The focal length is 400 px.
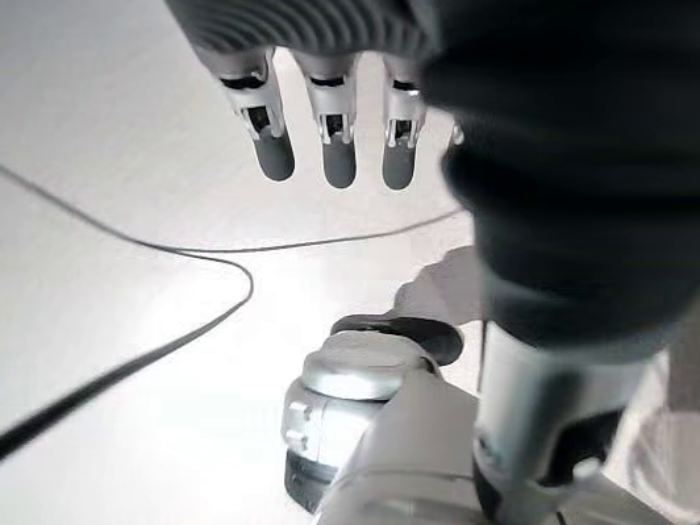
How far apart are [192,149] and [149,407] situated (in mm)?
400

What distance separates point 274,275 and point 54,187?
0.38m

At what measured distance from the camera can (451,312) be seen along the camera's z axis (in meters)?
0.60

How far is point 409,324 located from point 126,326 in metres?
0.43

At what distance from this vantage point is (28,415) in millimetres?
652

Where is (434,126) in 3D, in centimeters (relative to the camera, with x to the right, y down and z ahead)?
(13.0, -20.4, 62.8)

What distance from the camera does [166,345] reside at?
62.5 cm

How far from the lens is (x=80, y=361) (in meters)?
0.64

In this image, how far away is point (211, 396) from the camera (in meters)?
0.61

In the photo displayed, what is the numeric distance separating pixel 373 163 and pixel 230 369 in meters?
0.38

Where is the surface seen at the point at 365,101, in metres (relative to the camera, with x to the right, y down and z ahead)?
(0.025, -0.244, 0.642)

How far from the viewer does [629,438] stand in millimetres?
563

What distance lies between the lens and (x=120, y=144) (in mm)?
665

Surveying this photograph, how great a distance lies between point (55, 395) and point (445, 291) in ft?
2.05

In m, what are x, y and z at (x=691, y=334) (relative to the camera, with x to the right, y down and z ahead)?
(0.478, 0.102, 0.552)

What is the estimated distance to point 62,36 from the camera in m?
0.69

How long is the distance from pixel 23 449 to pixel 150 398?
240 mm

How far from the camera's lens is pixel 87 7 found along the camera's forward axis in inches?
26.93
